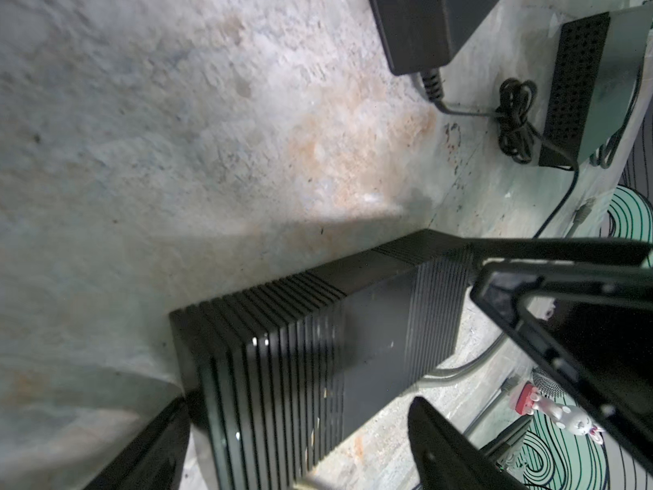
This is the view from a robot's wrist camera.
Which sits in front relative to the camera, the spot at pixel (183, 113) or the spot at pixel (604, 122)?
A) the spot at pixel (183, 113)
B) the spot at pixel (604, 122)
A
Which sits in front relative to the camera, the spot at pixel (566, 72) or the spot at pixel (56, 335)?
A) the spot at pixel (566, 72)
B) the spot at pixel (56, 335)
B
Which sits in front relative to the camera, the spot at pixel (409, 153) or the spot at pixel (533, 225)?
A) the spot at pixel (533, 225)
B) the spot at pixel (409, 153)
B
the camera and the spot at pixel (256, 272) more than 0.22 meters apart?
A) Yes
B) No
B
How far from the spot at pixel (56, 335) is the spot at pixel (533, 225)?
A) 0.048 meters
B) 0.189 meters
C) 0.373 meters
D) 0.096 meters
C
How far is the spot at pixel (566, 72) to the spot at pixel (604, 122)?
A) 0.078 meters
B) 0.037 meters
A
